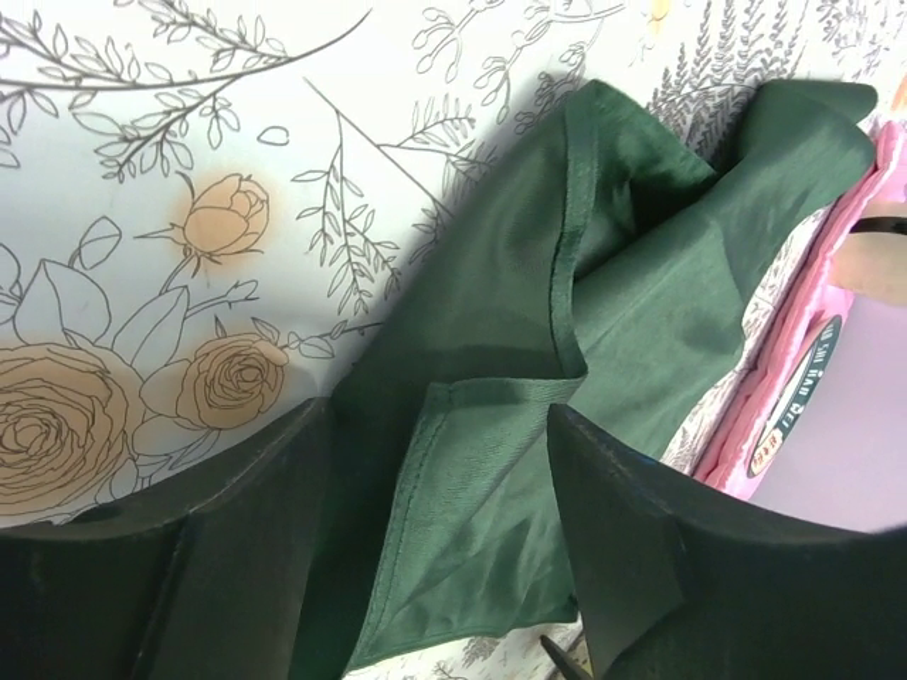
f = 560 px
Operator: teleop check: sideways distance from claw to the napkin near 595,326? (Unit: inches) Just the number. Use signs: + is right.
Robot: 2.2
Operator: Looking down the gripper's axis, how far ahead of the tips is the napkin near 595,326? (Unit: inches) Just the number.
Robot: 2.0
